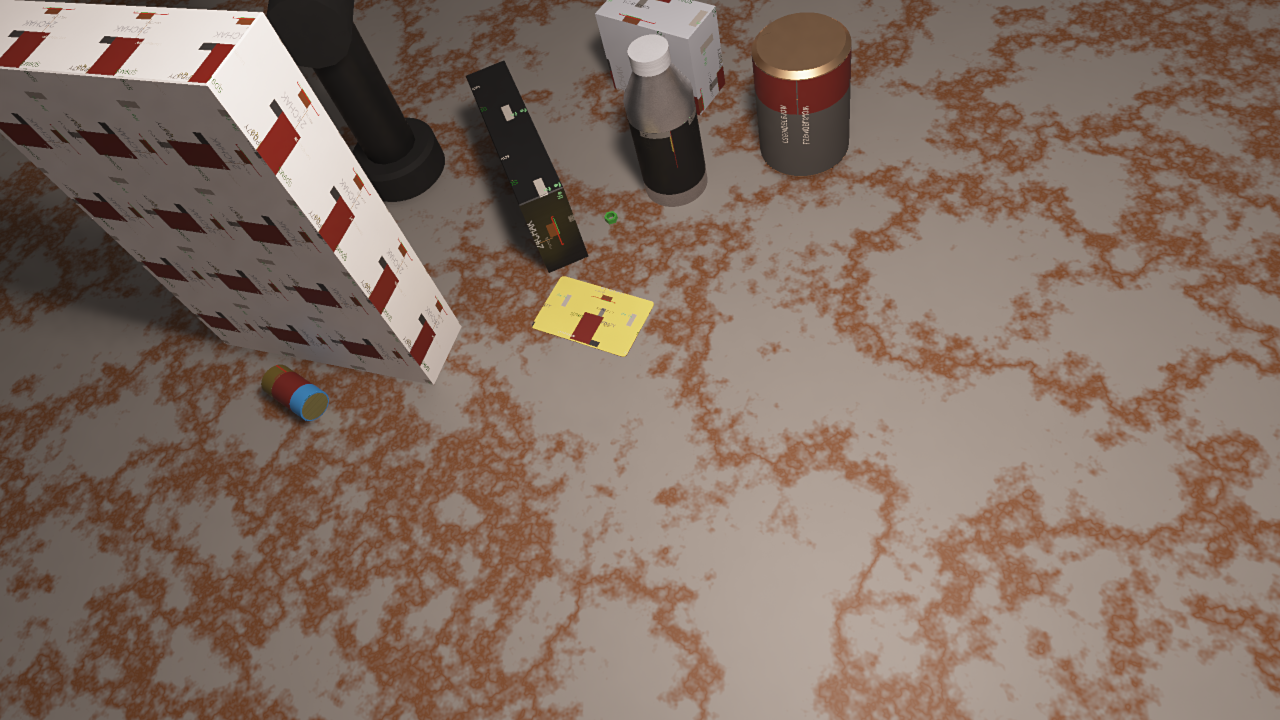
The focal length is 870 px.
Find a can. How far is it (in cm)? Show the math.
Location: (803, 93)
Endpoints: (802, 12), (802, 176)
Apparent size = 176 - 12 = 164 px
True size ~ 12.5 cm
Depth = focal length * true size / apparent size = 870 * 12.5 / 164 = 66.3 cm
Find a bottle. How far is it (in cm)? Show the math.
Location: (664, 124)
Endpoints: (630, 128), (696, 112)
Apparent size = sqrt((696 - 630)**2 + (128 - 112)**2) = 68 px
True size ~ 5.2 cm
Depth = focal length * true size / apparent size = 870 * 5.2 / 68 = 66.5 cm
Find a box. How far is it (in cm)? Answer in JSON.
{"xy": [220, 179], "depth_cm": 51.0}
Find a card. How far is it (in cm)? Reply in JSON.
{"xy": [593, 316], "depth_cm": 69.0}
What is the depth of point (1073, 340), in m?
0.60
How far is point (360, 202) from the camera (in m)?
0.56
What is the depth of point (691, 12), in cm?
73.4
